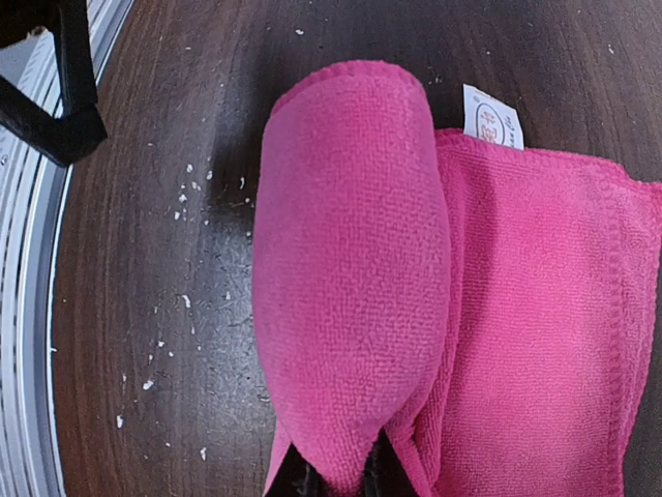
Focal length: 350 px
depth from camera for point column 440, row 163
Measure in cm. 11.4 cm.
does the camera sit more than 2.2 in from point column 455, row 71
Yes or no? Yes.
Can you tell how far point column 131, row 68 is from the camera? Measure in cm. 18.3 cm.
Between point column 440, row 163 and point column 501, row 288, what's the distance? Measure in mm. 48 mm.
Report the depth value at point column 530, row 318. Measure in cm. 10.7 cm.
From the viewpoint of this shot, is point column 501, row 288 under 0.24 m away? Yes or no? Yes.
